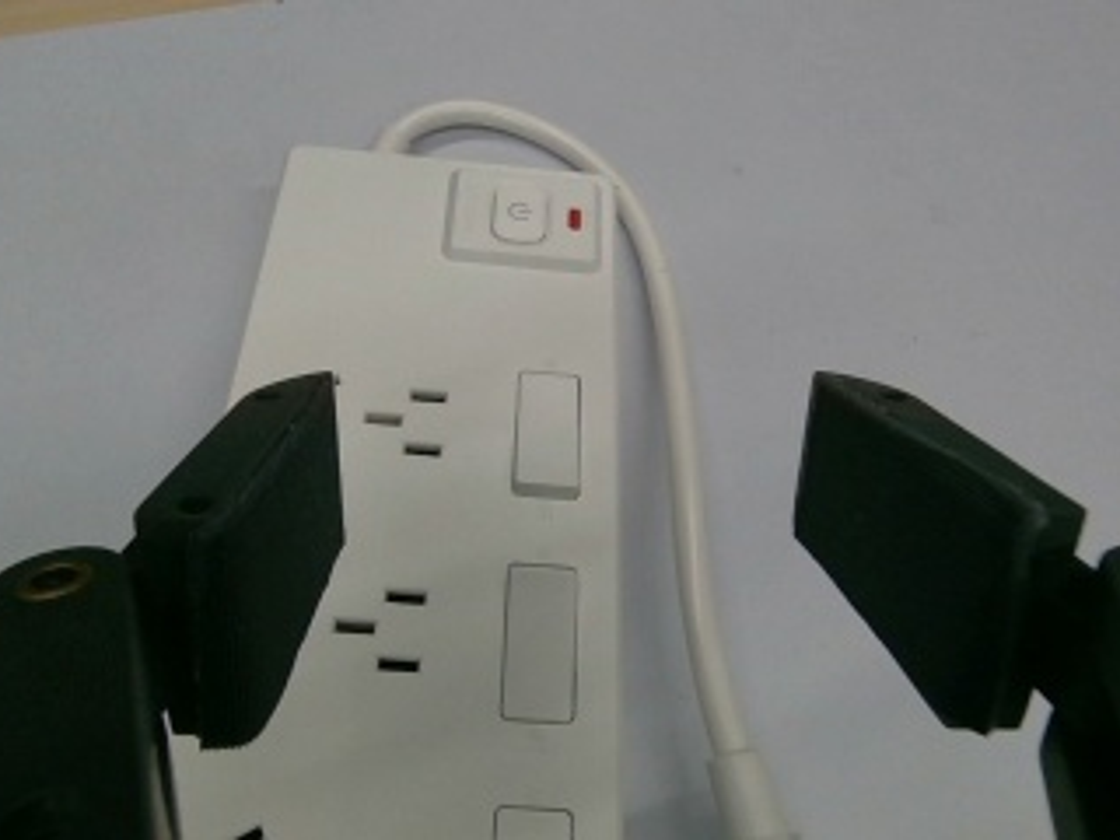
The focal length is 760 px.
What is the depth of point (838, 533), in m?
0.092
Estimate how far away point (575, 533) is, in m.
0.156
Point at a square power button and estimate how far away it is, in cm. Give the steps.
Position in the image: (523, 215)
Opposite edges: (448, 211), (601, 226)
Span in the image = sqrt((601 - 448)^2 + (226 - 211)^2) = 154 px
Actual span ≈ 3.8 cm
Depth = focal length * actual span / span in the image = 760 * 3.8 / 154 = 18.8 cm
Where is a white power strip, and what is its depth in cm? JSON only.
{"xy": [435, 278], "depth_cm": 18.0}
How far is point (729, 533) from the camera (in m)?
0.184
